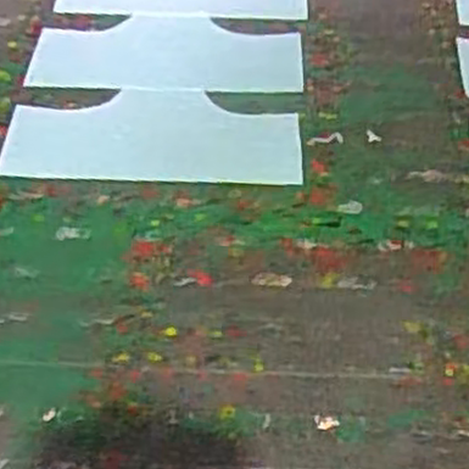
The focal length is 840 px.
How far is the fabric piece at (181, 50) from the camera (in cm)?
98.1
